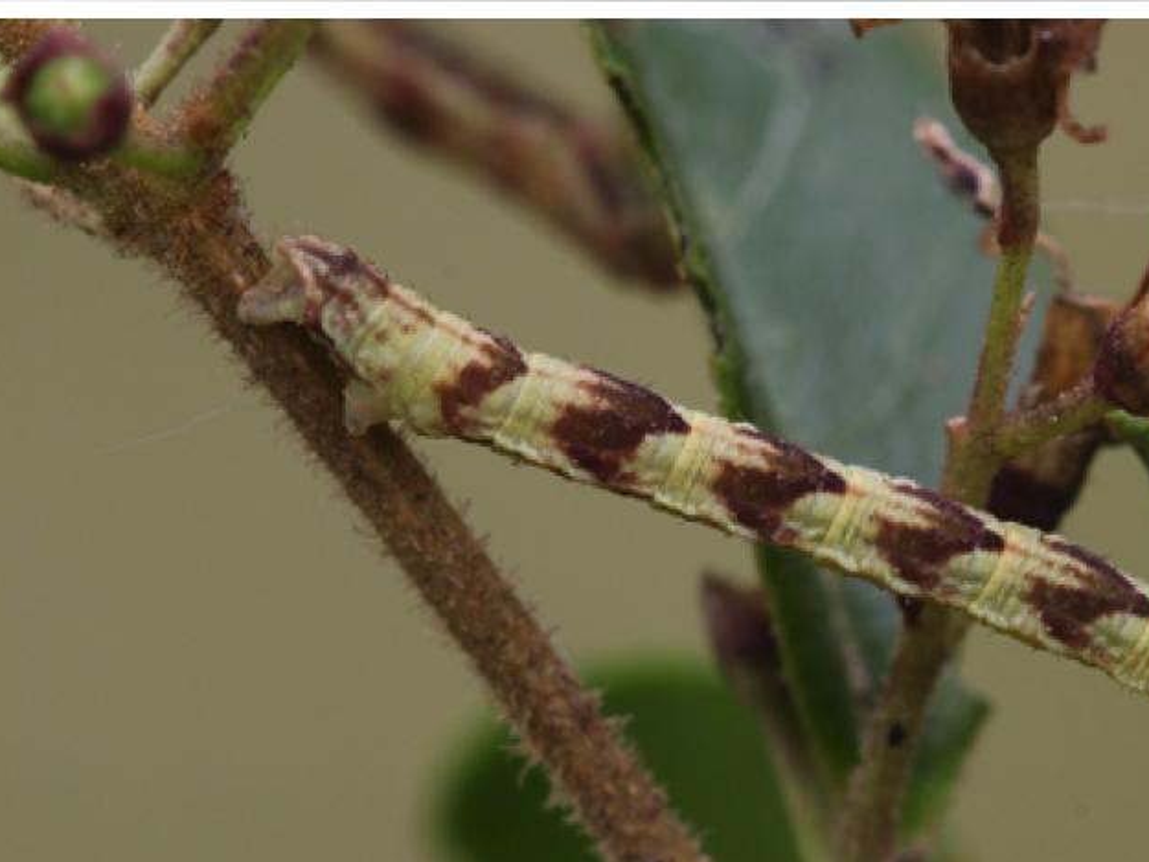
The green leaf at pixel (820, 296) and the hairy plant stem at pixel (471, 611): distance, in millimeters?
13
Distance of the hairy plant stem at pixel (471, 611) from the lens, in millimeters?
34
